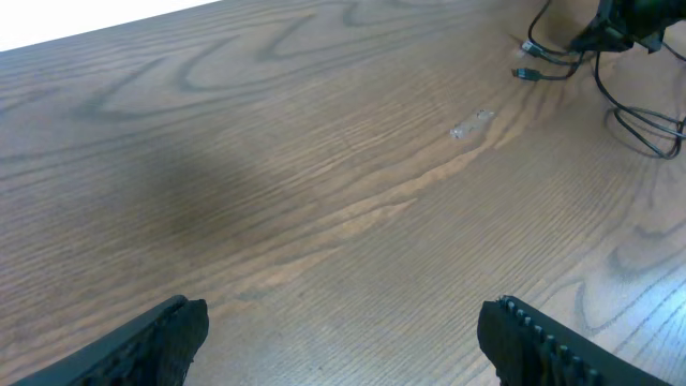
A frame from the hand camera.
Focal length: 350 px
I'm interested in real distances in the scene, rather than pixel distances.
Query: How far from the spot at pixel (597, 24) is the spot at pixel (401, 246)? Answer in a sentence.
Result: The actual distance between the spot at pixel (401, 246) and the spot at pixel (597, 24) is close to 0.431 metres.
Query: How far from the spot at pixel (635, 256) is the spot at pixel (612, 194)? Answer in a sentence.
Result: The actual distance between the spot at pixel (612, 194) and the spot at pixel (635, 256) is close to 0.084 metres.
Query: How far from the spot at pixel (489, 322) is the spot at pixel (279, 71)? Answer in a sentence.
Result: The actual distance between the spot at pixel (279, 71) and the spot at pixel (489, 322) is close to 0.391 metres.
